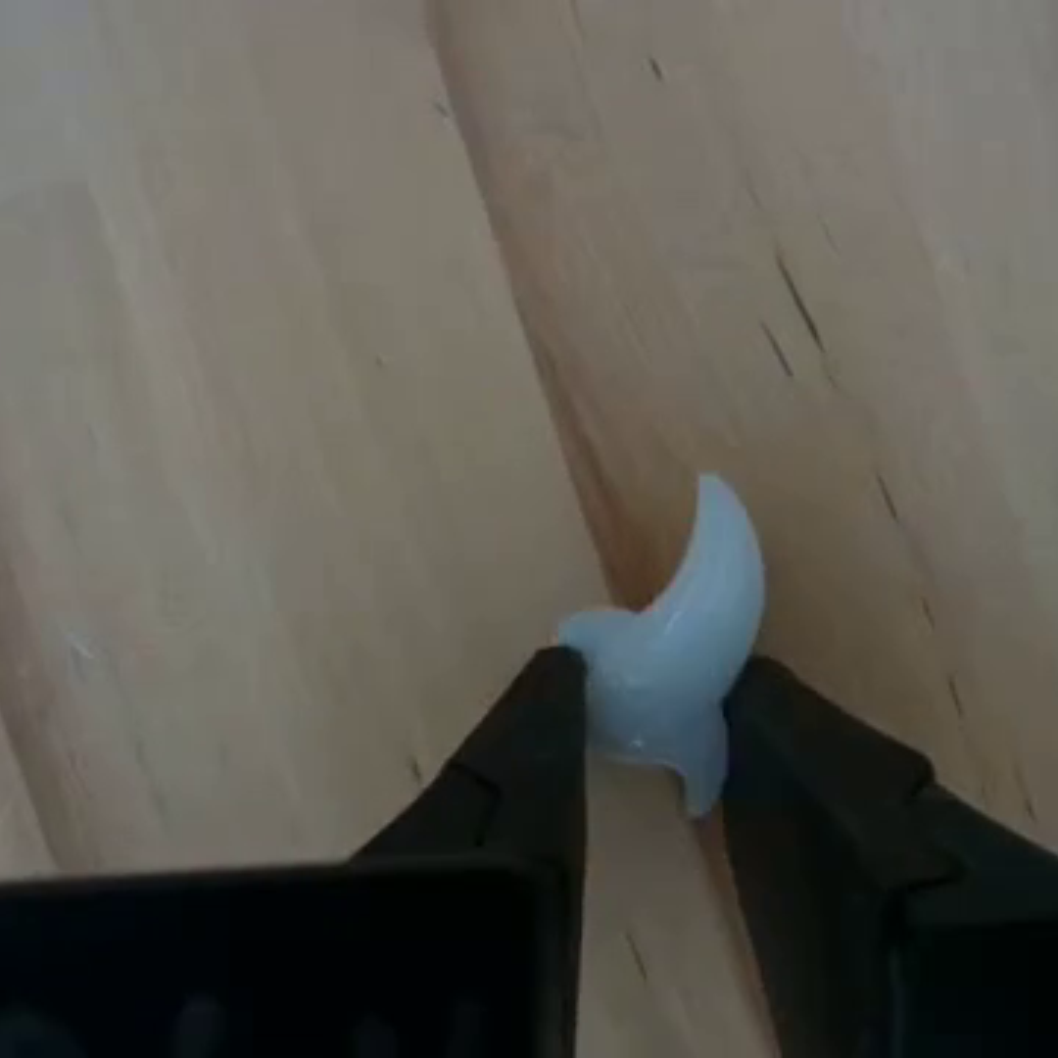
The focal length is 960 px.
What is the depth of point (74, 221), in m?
0.10
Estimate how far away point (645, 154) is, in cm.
9.8
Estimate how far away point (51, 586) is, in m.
0.11
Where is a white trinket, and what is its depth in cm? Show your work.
Position in the image: (671, 642)
Endpoints: (571, 615), (749, 655)
Apparent size = sqrt((749 - 571)**2 + (655 - 615)**2) = 182 px
Physical size ~ 1.9 cm
Depth = focal length * physical size / apparent size = 960 * 1.9 / 182 = 10.0 cm
